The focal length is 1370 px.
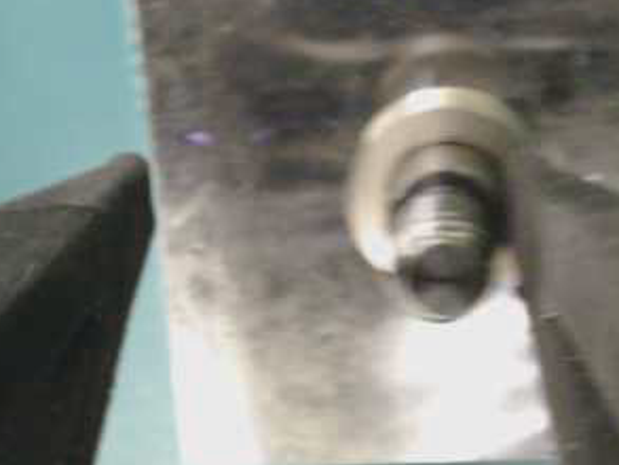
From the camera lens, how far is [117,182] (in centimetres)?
14.0

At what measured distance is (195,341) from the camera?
0.21 meters

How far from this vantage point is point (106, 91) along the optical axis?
0.735 feet

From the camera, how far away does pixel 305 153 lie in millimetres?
197

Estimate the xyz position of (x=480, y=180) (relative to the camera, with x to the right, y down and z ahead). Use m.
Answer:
(0.020, -0.006, 0.158)

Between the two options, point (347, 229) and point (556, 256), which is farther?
point (347, 229)

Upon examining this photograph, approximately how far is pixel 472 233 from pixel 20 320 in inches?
2.15

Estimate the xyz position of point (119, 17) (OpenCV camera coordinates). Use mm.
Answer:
(-31, -34, 220)

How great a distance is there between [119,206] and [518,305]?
7.5 cm

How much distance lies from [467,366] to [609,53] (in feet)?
0.17

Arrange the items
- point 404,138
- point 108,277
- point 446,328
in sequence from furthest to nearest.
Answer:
point 446,328 → point 404,138 → point 108,277

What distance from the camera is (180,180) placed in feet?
0.66

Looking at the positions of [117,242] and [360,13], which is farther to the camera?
[360,13]

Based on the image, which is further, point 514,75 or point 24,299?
point 514,75

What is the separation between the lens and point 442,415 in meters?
0.21

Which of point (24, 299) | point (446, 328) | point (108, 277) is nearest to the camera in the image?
point (24, 299)

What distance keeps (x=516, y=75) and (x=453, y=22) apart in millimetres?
12

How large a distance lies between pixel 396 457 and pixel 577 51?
0.222 ft

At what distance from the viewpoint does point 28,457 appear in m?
0.13

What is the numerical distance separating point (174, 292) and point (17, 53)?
5.0 cm

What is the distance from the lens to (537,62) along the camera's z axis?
0.19m

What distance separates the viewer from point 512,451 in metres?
0.21

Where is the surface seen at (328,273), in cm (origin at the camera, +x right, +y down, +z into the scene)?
(0.3, 0.6, 20.3)
